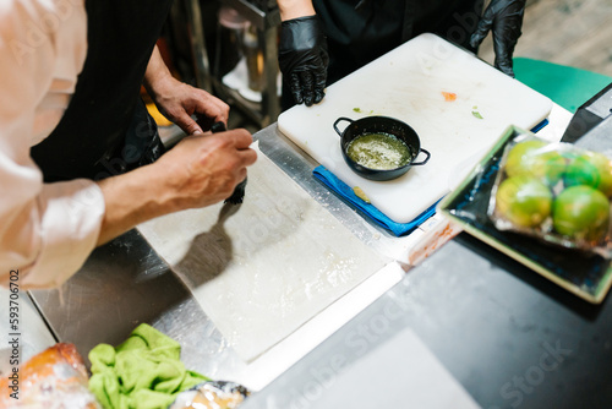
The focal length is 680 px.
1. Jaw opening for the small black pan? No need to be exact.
About 4 in
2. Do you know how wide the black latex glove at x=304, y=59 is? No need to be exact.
About 3 in
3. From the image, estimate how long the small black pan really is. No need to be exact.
About 6 in
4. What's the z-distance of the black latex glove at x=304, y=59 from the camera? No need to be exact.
About 44 in
